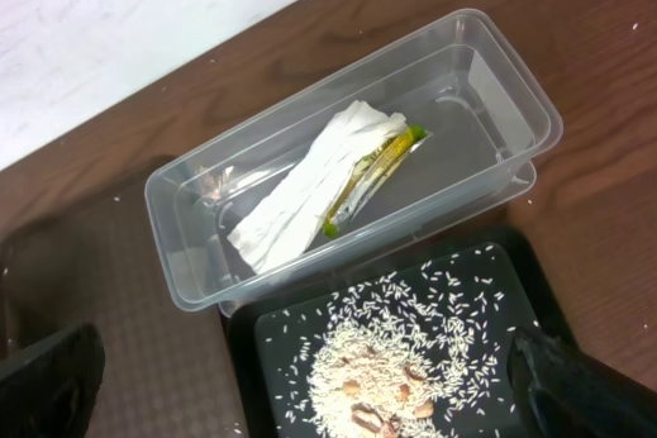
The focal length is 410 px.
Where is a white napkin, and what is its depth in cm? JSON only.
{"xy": [271, 237], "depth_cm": 40.7}
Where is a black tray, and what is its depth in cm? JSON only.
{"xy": [508, 262], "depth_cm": 35.6}
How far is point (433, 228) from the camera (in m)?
0.38
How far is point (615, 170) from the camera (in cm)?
35.2
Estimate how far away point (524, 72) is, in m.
0.29
